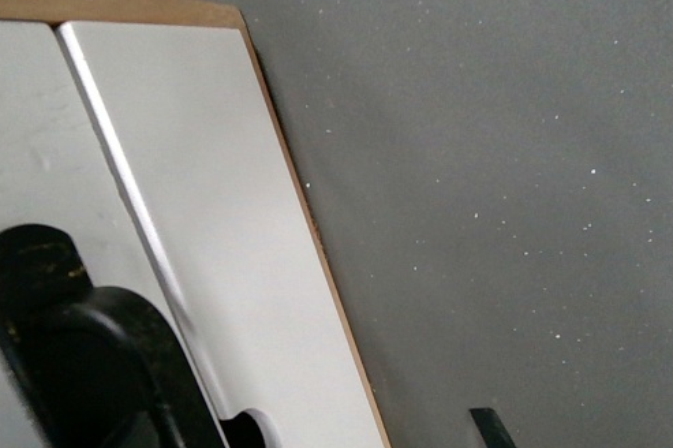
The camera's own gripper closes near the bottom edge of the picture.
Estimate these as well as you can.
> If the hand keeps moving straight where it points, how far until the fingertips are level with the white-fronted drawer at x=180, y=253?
about 2 centimetres
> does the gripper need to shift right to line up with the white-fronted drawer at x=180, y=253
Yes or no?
no
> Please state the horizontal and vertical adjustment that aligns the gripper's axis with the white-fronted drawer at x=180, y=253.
left: 5 centimetres; up: 6 centimetres
